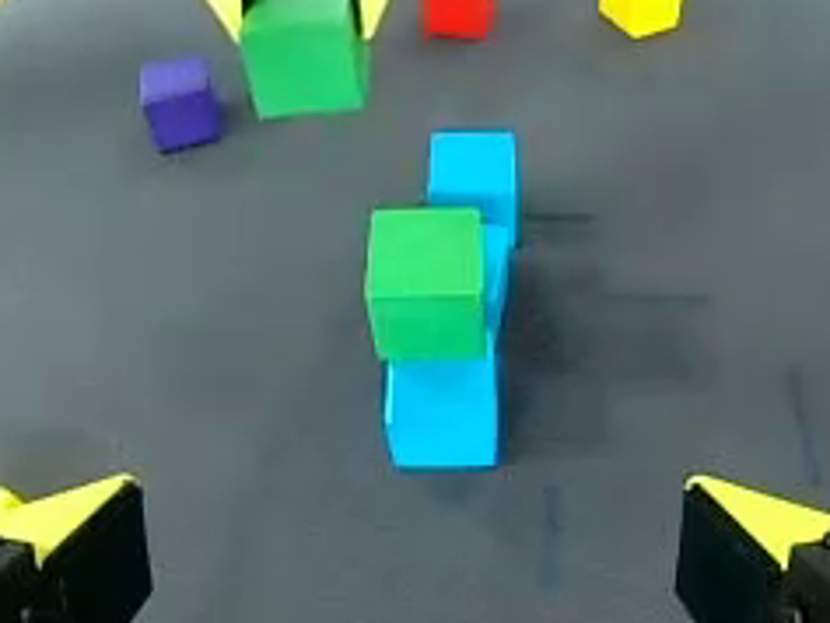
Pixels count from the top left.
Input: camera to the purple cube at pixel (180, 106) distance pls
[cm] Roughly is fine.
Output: 30
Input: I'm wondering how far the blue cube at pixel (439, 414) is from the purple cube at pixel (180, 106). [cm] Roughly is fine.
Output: 19
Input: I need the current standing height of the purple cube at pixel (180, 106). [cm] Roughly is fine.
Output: 3
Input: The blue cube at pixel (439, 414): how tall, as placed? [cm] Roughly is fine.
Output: 3
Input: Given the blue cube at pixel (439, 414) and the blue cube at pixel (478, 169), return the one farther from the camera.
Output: blue cube at pixel (478, 169)
